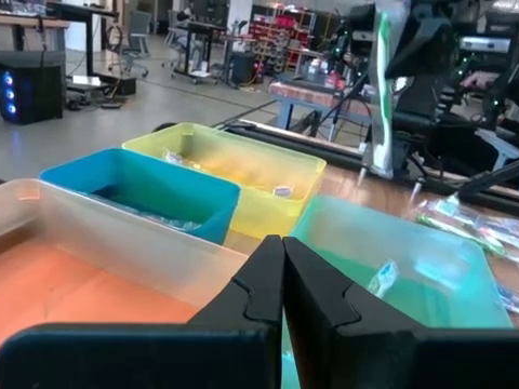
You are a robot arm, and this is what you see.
How far should the end effector advance along its axis to be level with the turquoise bin at pixel (171,193)? Round it.
Answer: about 34 centimeters
Is it a move to the right to line the TCP up with the turquoise bin at pixel (171,193)? (Y/N)
Answer: N
